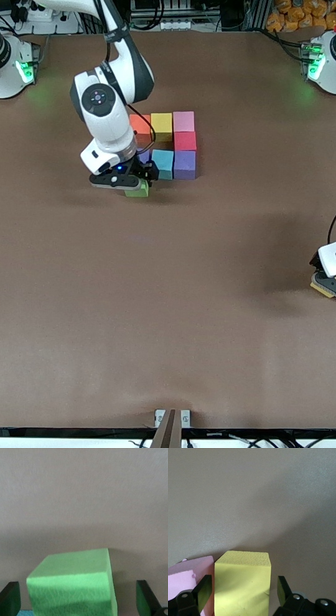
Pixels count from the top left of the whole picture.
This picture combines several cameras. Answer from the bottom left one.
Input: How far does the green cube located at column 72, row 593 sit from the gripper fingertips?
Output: around 3.8cm
